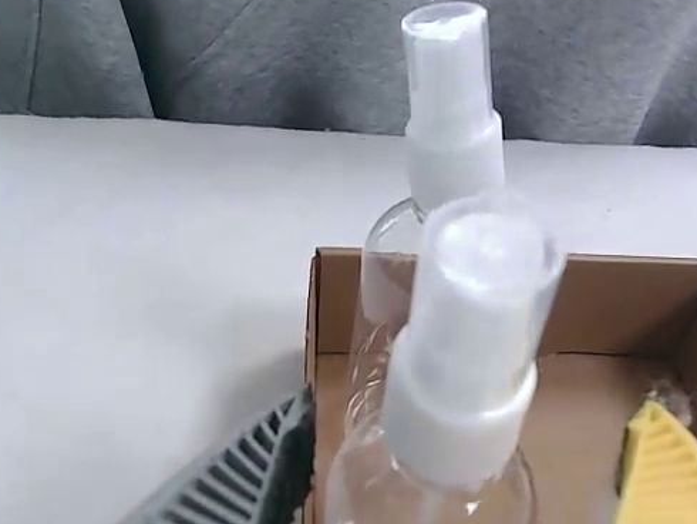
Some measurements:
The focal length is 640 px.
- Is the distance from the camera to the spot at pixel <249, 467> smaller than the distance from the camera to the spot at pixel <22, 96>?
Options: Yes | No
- Yes
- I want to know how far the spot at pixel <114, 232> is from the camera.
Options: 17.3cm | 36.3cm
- 36.3cm
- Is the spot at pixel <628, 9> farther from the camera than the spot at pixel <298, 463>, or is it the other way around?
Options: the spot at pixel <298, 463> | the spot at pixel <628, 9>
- the spot at pixel <628, 9>
